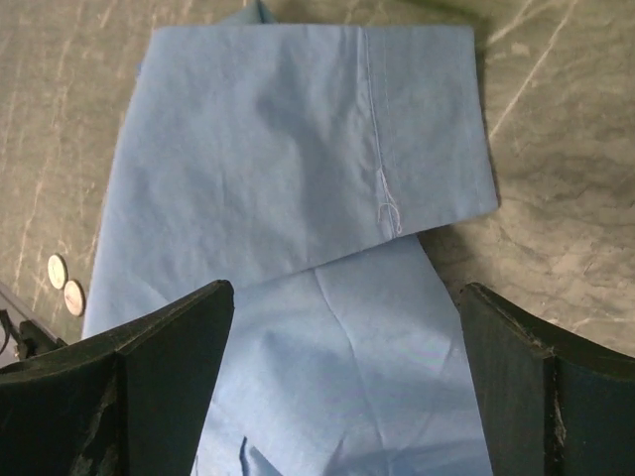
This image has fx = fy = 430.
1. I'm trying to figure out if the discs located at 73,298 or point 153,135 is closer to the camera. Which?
Point 153,135.
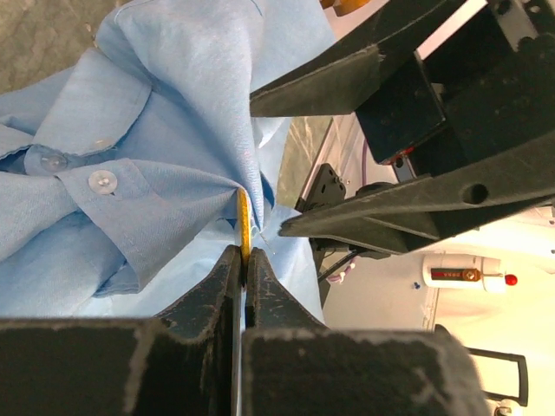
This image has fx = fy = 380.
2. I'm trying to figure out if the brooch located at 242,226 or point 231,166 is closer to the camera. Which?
The brooch located at 242,226.
